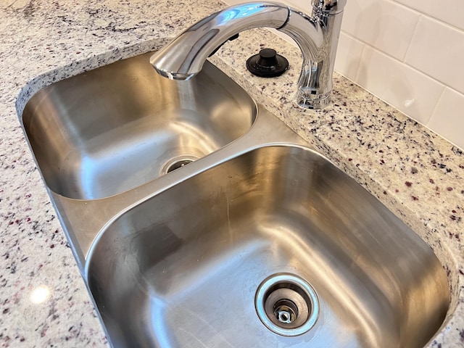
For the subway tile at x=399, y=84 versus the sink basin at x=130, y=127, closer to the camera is the subway tile.
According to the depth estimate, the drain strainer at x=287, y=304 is 36.3 inches from the camera.
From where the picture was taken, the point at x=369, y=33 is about 33.5 inches away.
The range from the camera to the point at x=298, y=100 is 35.4 inches.
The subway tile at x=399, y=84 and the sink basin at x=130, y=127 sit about 20.4 inches from each other.
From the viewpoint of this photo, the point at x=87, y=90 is 40.7 inches away.
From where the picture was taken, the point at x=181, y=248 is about 36.7 inches away.
